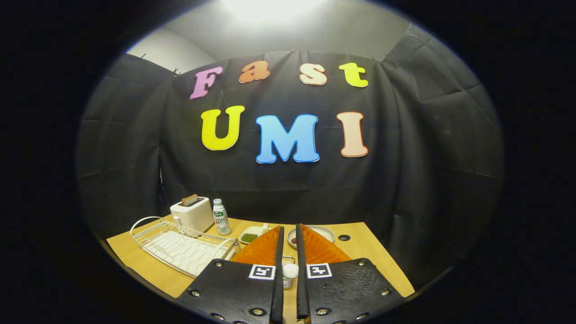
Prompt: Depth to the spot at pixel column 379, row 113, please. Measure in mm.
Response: 737mm

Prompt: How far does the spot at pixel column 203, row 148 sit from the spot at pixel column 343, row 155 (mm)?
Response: 834mm

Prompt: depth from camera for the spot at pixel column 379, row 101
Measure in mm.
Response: 730mm

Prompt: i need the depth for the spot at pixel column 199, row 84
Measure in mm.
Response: 764mm

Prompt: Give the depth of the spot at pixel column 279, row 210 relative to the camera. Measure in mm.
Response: 807mm

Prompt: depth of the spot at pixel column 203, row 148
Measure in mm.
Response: 793mm

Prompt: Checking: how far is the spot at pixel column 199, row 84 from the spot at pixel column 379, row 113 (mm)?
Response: 1279mm

